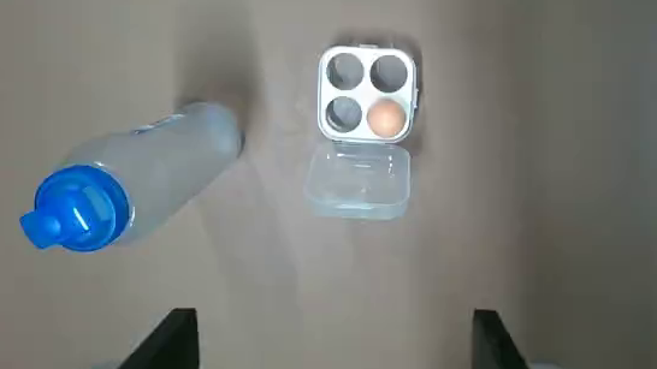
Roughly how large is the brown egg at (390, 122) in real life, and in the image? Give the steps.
Real size ≈ 4.1 cm
Edges: (373, 105), (400, 132)
Apparent size = √((400 − 373)² + (132 − 105)²) = 38 px
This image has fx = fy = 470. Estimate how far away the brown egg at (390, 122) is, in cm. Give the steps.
Distance from the camera = focal length × real size ÷ apparent size = 470 × 4.1 ÷ 38 = 50.7 cm
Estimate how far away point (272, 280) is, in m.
0.61
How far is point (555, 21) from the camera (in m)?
0.50
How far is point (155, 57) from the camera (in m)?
0.54
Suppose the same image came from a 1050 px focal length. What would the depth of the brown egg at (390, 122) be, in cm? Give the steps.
Distance from the camera = focal length × real size ÷ apparent size = 1050 × 4.1 ÷ 38 = 113.3 cm
